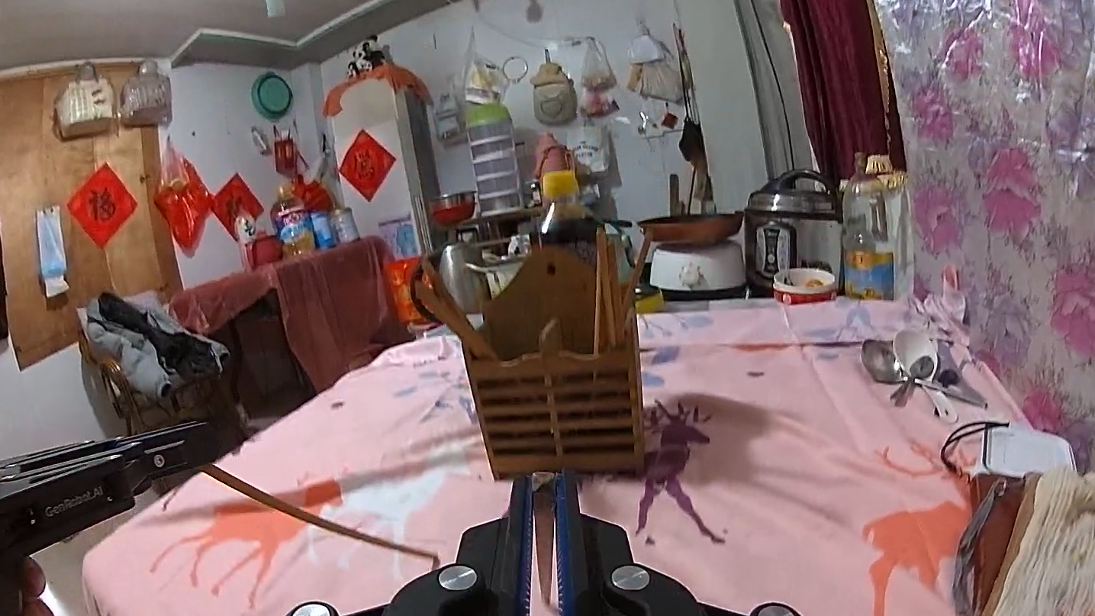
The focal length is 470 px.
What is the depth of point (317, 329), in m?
1.857
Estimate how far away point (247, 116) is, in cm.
231.5
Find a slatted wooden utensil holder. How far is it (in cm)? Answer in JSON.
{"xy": [555, 396], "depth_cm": 39.7}
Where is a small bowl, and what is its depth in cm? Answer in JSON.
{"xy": [801, 285], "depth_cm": 76.6}
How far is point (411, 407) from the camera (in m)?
0.625
